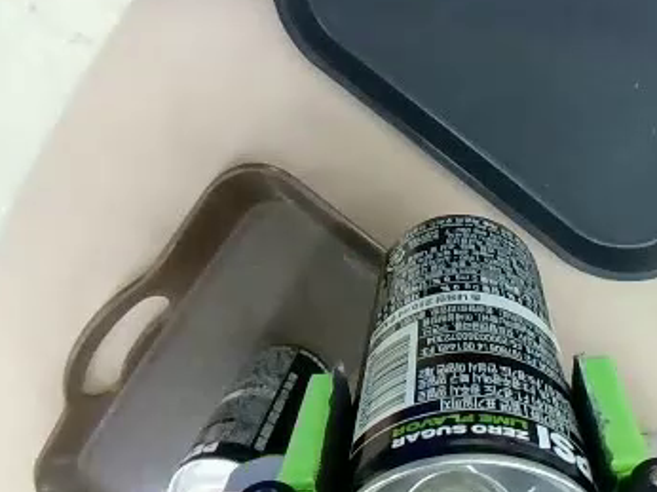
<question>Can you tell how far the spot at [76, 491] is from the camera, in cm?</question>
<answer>approx. 42.1 cm</answer>
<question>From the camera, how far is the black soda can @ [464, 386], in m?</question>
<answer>approx. 0.120 m</answer>
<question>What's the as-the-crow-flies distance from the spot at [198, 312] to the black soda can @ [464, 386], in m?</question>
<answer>approx. 0.268 m</answer>
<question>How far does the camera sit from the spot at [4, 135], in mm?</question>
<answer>approx. 1259 mm</answer>
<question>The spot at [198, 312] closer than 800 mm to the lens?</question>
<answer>yes</answer>
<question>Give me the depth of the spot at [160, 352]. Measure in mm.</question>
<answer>approx. 382 mm</answer>
